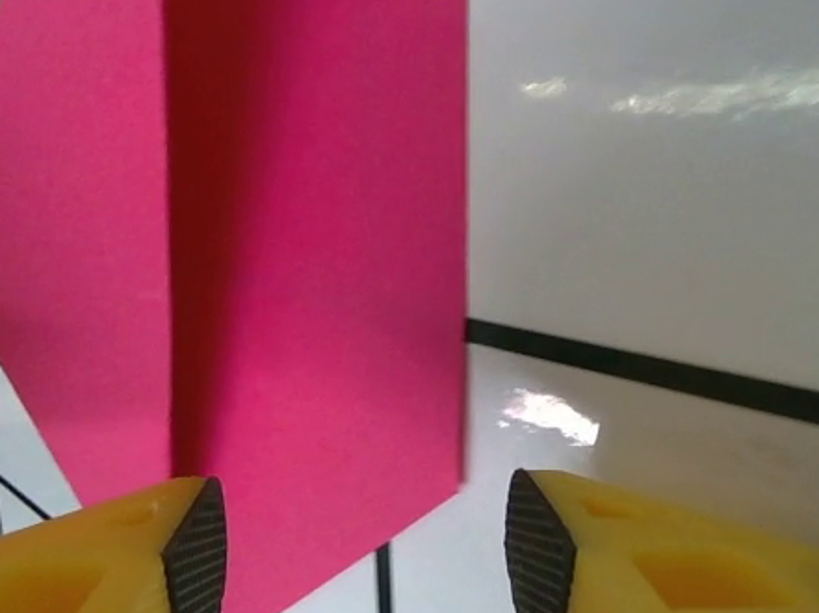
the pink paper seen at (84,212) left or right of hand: left
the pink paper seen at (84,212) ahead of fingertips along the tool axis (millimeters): 50
